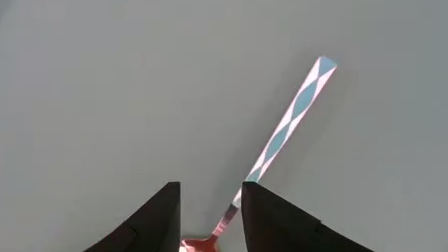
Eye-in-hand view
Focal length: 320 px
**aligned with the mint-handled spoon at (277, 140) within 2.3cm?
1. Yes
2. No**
2

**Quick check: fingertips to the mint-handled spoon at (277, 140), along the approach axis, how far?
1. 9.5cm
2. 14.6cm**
1

